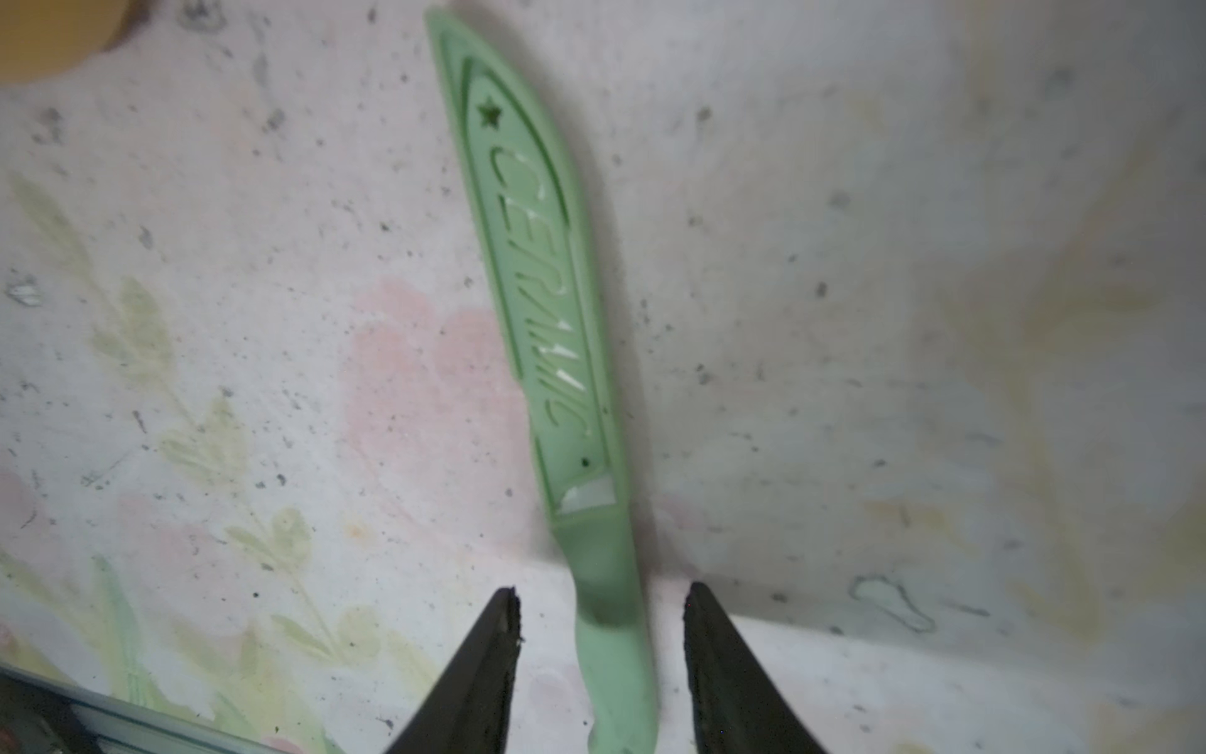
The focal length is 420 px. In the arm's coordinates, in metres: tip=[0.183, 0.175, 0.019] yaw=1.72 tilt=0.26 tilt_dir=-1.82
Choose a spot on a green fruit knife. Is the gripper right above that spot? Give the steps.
Green fruit knife: at (548, 315)
Spot straight below the gripper: (599, 611)
Gap right in the image ≈ -0.010 m
Gap up in the image ≈ 0.063 m
Image right, in the arm's axes = (cos(yaw), sin(yaw)) = (cos(1.72), sin(1.72)) = (-0.149, 0.989)
Image up, in the arm's axes = (-sin(yaw), cos(yaw)) = (-0.989, -0.149)
Move = gap right × image right + gap up × image up = -0.010 × (-0.149, 0.989) + 0.063 × (-0.989, -0.149) = (-0.061, -0.019) m
New position = tip + move = (0.183, 0.175) + (-0.061, -0.019) = (0.122, 0.156) m
Length of the move = √((-0.061)² + (-0.019)²) = 0.064 m
Lined up (within 0.02 m)? 0.064 ≥ 0.02, so no
